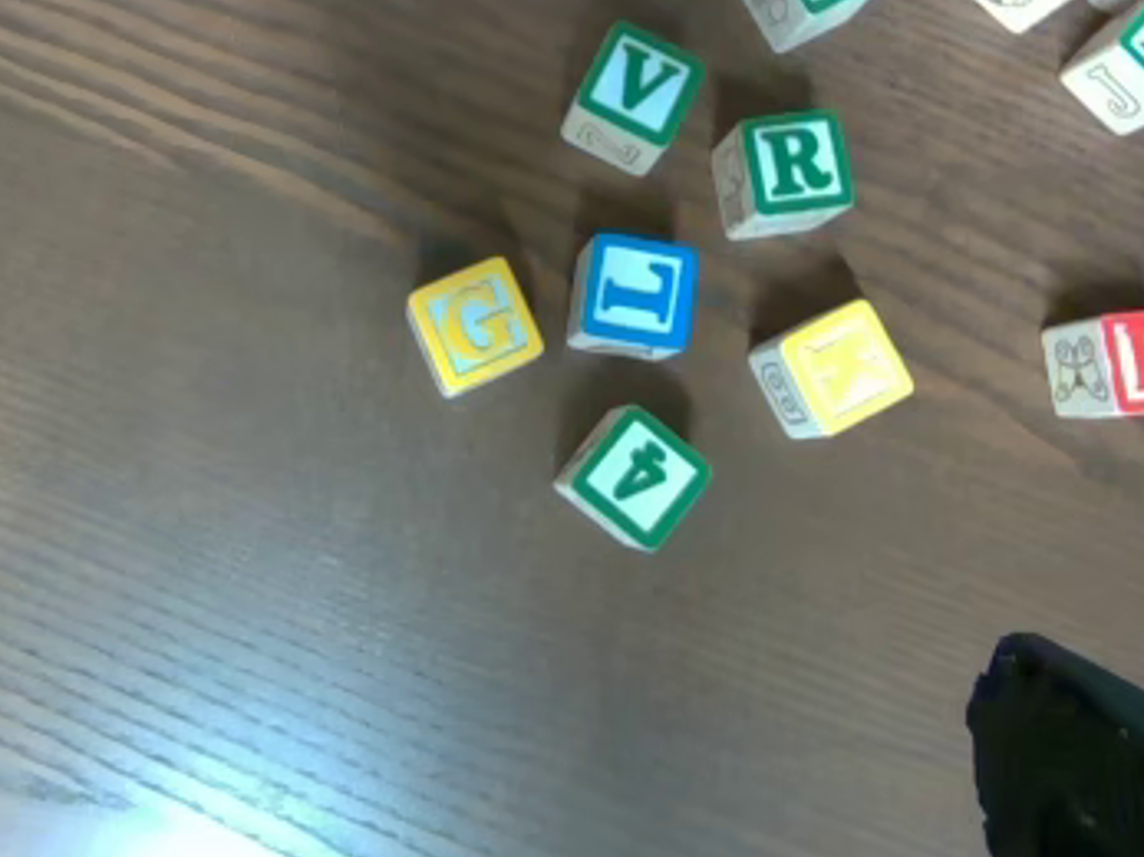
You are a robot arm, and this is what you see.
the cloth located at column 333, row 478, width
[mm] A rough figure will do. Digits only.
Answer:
no cloth visible
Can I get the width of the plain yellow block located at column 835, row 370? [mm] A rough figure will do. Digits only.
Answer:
40
